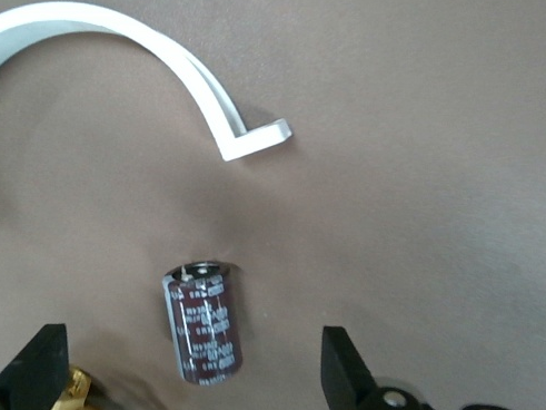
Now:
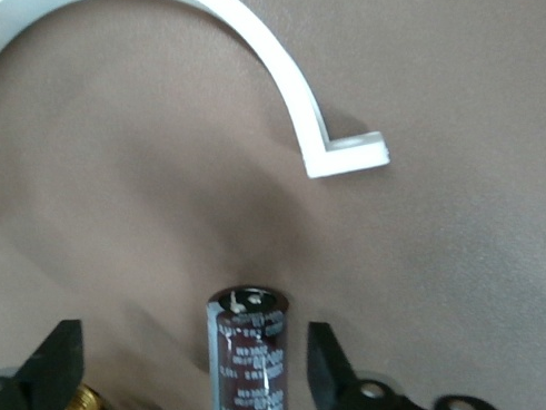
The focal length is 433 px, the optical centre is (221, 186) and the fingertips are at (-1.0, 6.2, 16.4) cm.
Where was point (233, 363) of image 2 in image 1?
[185, 323]
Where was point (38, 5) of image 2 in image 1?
[2, 51]
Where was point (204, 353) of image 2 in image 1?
[167, 322]
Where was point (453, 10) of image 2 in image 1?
[329, 14]
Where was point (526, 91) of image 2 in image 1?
[399, 72]
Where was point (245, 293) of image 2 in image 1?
[195, 267]
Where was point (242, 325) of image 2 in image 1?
[188, 289]
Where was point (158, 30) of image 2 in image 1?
[100, 59]
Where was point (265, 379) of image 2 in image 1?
[213, 333]
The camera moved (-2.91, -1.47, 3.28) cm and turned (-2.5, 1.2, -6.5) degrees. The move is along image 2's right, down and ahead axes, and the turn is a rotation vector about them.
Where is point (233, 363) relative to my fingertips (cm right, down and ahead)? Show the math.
Same point in image 1: (185, 323)
Lens distortion: small
Corrected for the turn = (185, 323) rotated by (2.5, -1.2, 6.5) degrees = (162, 297)
Disparity in x = 162 − 233 = -71 px
Pixels from centre = 162 − 221 = -59 px
Depth = (focal length × move right − pixels from centre × move ahead) ÷ disparity = (433 × (-2.91) − (-59) × 3.28) ÷ (-71) = (-1260.03 − (-193.52)) ÷ (-71) = -1066.51 ÷ (-71) = 15.0 cm
Right of the camera = (x − centre x) × depth ÷ focal length = (233 − 221) × 15.0 ÷ 433 = 0.4 cm
Down from the camera = (y − centre y) × depth ÷ focal length = (363 − 186) × 15.0 ÷ 433 = 6.1 cm
Offset = (right, down, depth) − fingertips = (0.4, 6.1, 15.0) − (-1.0, 6.2, 16.4) = (1.4, -0.1, -1.4) cm
If I closed now, would that point be between the fingertips? yes
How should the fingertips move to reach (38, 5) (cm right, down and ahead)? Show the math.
Same point in image 1: (2, 51)
Lens distortion: small
Corrected for the turn = (2, 51) rotated by (2.5, -1.2, 6.5) degrees = (5, 3)
Disparity in x = 5 − 38 = -33 px
Pixels from centre = 5 − 221 = -216 px
Depth = (focal length × move right − pixels from centre × move ahead) ÷ disparity = (433 × (-2.91) − (-216) × 3.28) ÷ (-33) = (-1260.03 − (-708.48)) ÷ (-33) = -551.55 ÷ (-33) = 16.7 cm
Right of the camera = (x − centre x) × depth ÷ focal length = (38 − 221) × 16.7 ÷ 433 = -7.1 cm
Down from the camera = (y − centre y) × depth ÷ focal length = (5 − 186) × 16.7 ÷ 433 = -7.0 cm
Offset = (right, down, depth) − fingertips = (-7.1, -7.0, 16.7) − (-1.0, 6.2, 16.4) = (-6.1, -13.2, 0.3) cm
If I closed now, would that point be between the fingertips? no
